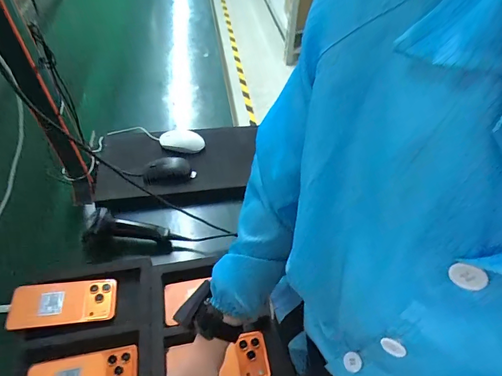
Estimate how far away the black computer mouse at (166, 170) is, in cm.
78.6
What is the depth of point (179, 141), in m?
0.83
